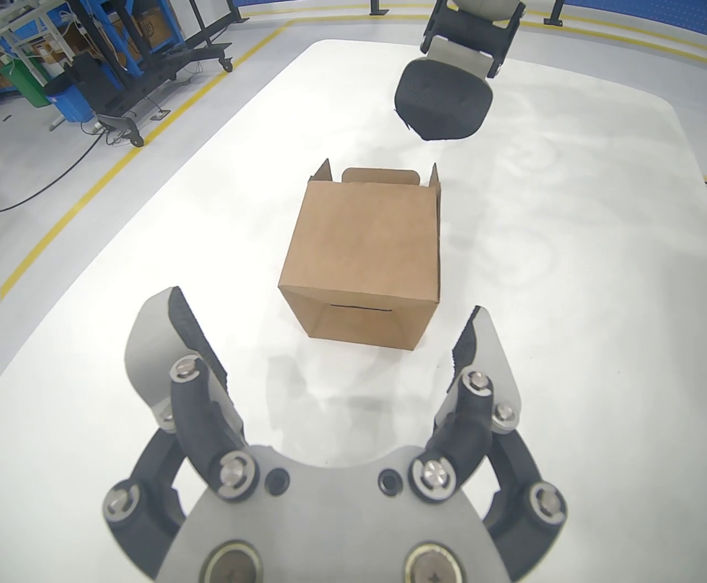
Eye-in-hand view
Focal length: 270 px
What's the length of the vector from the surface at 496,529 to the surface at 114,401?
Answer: 25.3 cm
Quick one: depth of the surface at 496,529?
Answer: 6.1 cm
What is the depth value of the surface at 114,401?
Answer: 19.6 cm
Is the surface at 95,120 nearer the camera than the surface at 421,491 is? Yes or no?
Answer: no
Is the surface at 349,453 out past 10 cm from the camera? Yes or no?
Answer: yes
